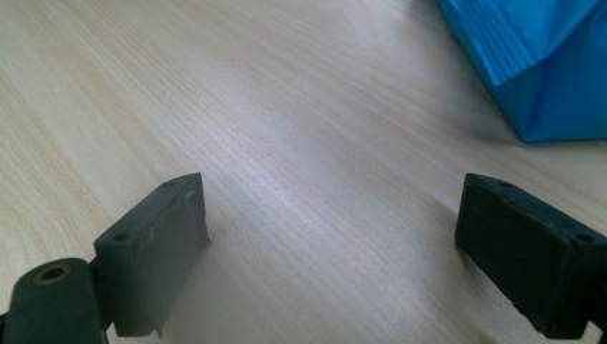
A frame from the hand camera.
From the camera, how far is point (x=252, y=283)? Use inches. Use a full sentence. Point (x=252, y=283) sits 3.8 inches from the camera.
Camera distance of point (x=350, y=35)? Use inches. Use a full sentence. The picture puts point (x=350, y=35) at a depth of 5.9 inches.
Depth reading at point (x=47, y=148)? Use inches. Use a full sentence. The depth at point (x=47, y=148) is 4.7 inches.
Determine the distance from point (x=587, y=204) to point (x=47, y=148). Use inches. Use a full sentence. Taking depth into account, point (x=587, y=204) and point (x=47, y=148) are 7.8 inches apart.
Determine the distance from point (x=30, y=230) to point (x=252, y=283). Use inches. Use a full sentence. The distance of point (x=30, y=230) from point (x=252, y=283) is about 3.1 inches.
